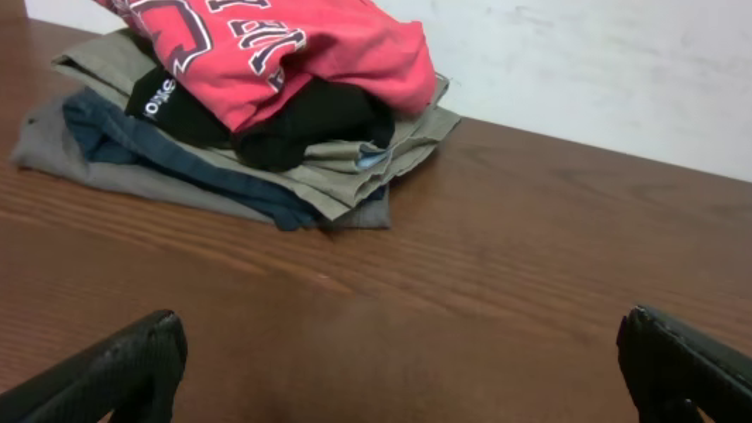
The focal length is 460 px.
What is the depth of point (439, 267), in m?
0.362
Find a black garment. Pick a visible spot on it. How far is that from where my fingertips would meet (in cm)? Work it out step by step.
Where the fingertips would meet: pixel (398, 332), depth ≈ 9.5 cm
Black garment: pixel (333, 112), depth ≈ 35.2 cm
Ahead = object depth - fingertip depth = 35.2 - 9.5 = 25.7 cm
Right of the fingertips ≈ -5.3 cm
Down from the fingertips ≈ -7.8 cm
Distance = √(ahead² + right² + down²) = √(25.7² + (-5.3)² + (-7.8)²) = 27.4 cm
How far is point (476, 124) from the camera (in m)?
0.605
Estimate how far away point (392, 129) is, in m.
0.406
